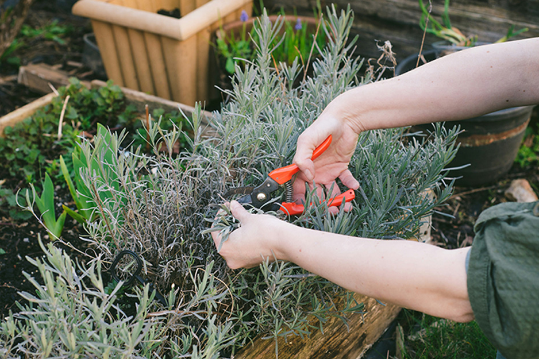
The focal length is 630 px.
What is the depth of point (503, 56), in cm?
87.6
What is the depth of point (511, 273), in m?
0.670
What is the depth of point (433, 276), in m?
0.706
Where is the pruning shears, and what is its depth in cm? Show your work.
Position in the image: (287, 184)
Edge pixels: (226, 194), (353, 190)
Size in the image = sqrt((353 - 226)**2 + (194 - 190)**2) = 127 px
Physical size ~ 18.0 cm
Distance = focal length * physical size / size in the image = 630 * 18.0 / 127 = 89.3 cm
